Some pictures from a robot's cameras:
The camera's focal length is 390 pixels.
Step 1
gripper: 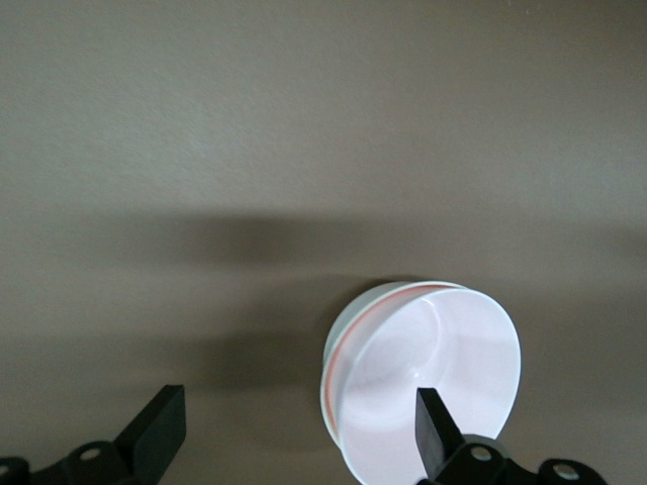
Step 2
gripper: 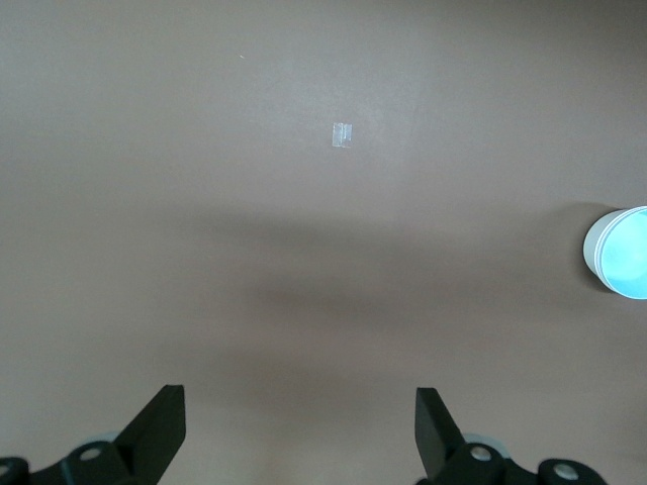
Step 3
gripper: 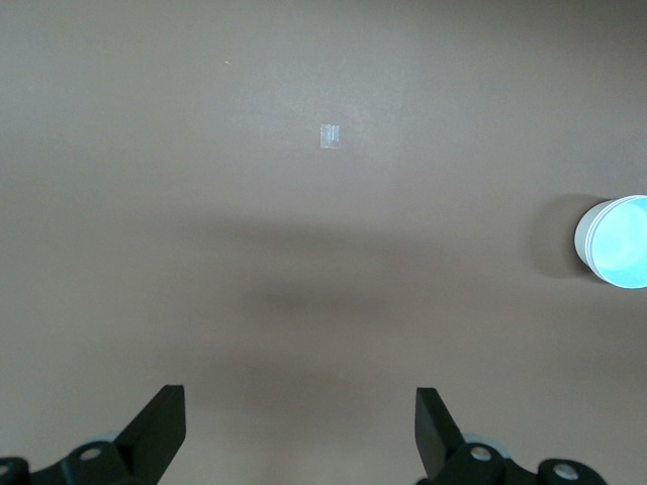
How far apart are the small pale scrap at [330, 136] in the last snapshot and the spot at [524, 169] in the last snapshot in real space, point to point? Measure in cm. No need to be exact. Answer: 26cm
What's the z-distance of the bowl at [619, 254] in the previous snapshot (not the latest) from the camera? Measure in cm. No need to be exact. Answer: 52cm
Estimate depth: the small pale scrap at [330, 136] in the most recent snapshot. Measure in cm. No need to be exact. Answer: 51cm
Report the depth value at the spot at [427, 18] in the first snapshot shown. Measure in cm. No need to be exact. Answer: 23cm
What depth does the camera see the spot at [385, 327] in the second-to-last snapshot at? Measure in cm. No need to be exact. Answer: 57cm
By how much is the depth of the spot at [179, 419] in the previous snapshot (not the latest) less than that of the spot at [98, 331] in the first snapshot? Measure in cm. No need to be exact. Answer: 7cm
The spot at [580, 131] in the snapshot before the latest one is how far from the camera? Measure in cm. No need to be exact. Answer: 50cm
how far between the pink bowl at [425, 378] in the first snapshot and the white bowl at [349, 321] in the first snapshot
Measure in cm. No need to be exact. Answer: 8cm
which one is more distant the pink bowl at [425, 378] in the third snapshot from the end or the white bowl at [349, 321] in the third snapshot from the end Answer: the pink bowl
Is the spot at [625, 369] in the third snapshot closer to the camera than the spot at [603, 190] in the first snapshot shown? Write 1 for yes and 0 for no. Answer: 0
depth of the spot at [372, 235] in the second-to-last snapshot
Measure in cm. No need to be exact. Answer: 54cm
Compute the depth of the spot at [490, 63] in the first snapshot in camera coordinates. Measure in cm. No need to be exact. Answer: 24cm
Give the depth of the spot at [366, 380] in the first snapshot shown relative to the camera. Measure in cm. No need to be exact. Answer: 25cm
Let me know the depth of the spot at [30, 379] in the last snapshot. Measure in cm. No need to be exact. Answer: 60cm
